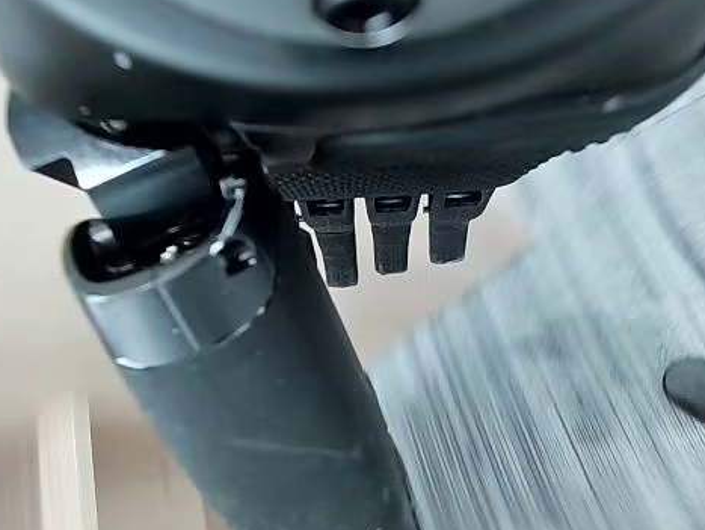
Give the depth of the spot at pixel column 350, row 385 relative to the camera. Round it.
7 cm.

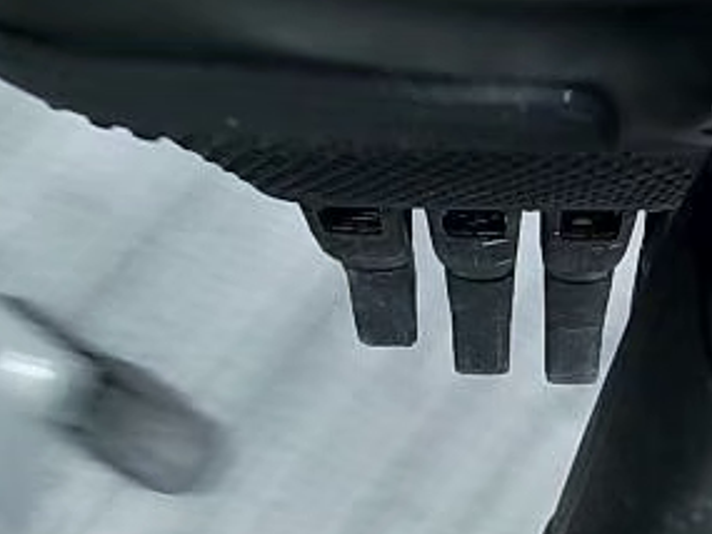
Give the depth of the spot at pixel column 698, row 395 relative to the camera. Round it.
5 cm.

